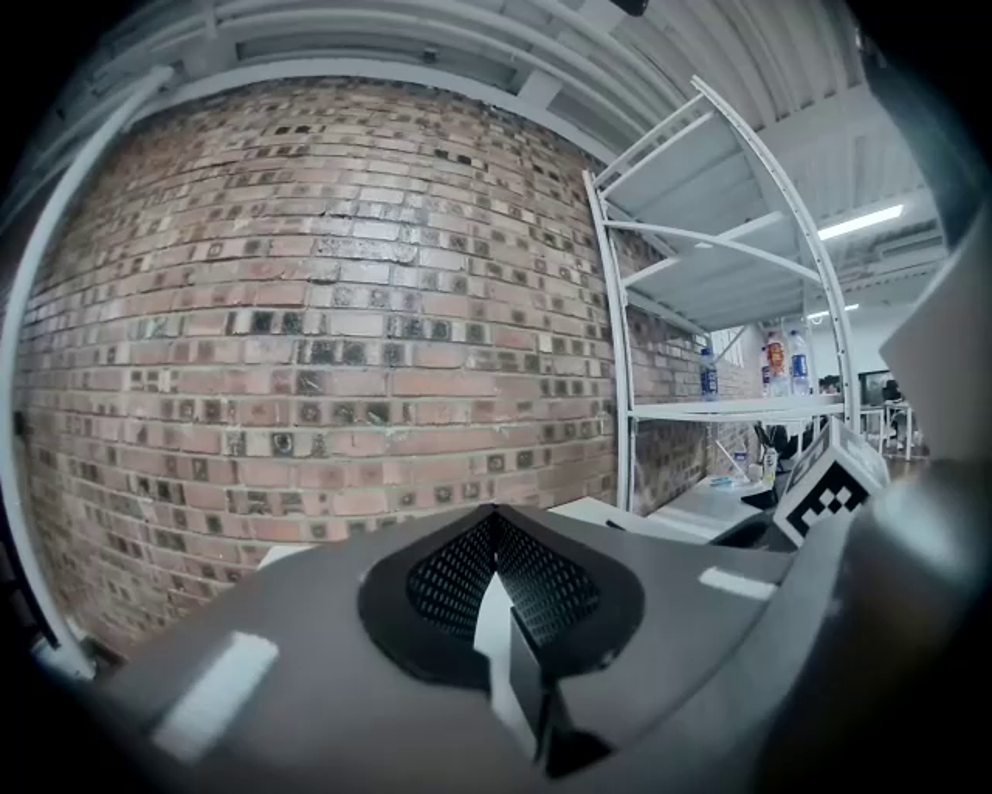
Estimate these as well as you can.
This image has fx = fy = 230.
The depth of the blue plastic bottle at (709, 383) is 30.8 in.
